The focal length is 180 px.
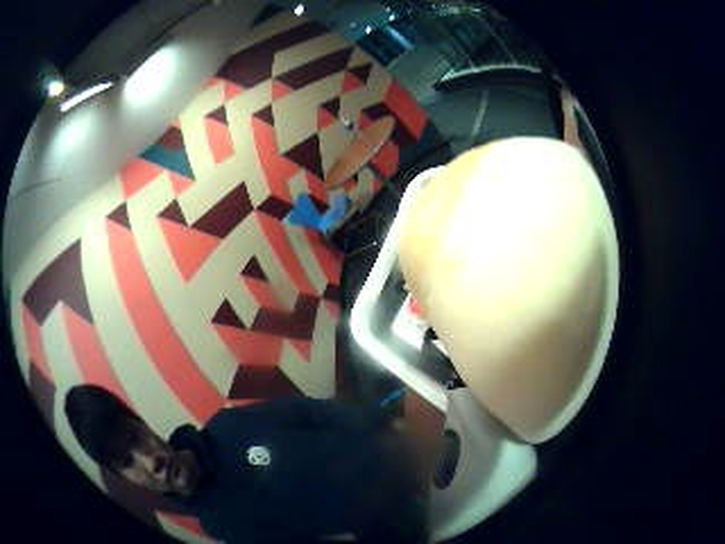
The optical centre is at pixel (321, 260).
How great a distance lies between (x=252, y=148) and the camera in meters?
1.80

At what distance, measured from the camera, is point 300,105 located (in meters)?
1.70

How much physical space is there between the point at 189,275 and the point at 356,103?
2.68 meters

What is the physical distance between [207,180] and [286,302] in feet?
5.08

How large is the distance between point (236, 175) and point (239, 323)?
162.2cm

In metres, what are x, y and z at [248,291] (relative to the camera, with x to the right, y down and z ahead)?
(-0.635, 0.270, 1.433)

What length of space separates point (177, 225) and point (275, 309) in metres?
1.15

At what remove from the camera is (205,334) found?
3.139 ft

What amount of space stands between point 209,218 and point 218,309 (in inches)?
35.67

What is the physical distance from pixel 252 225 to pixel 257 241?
0.20m

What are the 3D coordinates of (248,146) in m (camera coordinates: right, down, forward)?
(-0.882, -1.368, 1.769)

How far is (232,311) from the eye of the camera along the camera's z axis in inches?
47.81

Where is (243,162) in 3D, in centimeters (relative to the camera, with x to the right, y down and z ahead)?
(-93.1, -117.1, 181.0)

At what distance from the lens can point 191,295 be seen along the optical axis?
3.424ft

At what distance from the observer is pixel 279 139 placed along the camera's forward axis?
6.153 feet

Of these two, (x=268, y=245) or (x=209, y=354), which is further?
(x=268, y=245)

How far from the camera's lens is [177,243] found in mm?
1165

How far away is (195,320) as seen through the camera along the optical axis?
3.177 ft

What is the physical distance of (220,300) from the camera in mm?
1202

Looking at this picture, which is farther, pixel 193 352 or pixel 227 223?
pixel 227 223
